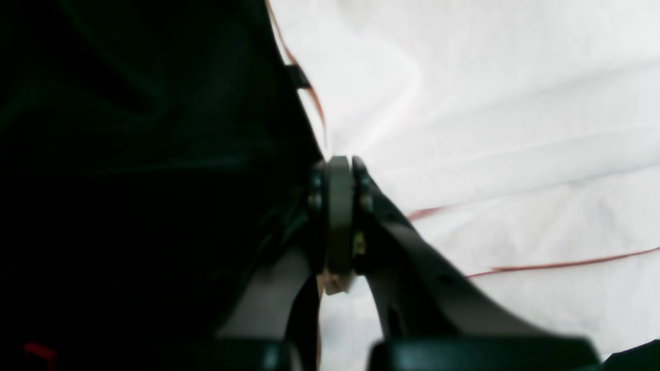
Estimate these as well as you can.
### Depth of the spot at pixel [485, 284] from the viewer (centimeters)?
15.9 centimeters

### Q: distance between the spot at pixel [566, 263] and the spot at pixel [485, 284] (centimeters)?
4.4 centimeters

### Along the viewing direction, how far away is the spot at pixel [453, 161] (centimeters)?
14.6 centimeters

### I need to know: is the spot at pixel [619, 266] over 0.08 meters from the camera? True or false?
true

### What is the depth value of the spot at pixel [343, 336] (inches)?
6.3 inches

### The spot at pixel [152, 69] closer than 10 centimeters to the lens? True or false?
false

